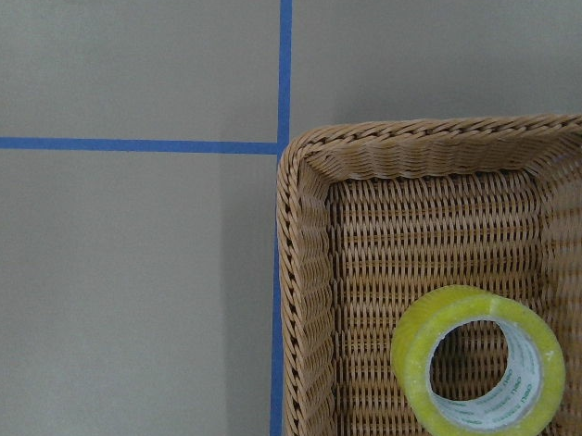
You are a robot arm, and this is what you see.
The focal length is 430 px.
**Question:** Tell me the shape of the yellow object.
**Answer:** It is a ring-shaped, hollow cylinder.

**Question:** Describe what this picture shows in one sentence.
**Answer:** A roll of yellowish tape lies in a brown woven basket on a grey surface marked with blue lines.

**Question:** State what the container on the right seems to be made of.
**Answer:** It seems to be made of woven wicker or a similar wicker-like material.

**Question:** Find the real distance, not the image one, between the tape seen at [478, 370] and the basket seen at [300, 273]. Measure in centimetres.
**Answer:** 17.1 cm

